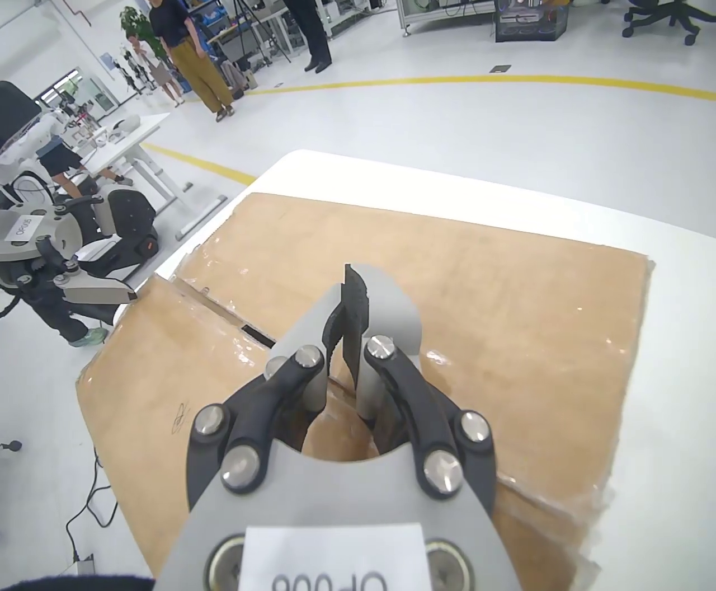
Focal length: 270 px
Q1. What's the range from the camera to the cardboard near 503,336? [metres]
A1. The cardboard near 503,336 sits about 0.117 metres away.

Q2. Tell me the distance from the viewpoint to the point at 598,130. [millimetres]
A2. I'd estimate 1159 millimetres.

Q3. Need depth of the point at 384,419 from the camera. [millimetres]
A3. Maybe 84 millimetres.

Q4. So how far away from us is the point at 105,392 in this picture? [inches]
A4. Its depth is about 7.3 inches.

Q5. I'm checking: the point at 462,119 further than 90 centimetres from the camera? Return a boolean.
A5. True

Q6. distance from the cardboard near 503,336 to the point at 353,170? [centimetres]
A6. Close to 49.5 centimetres.

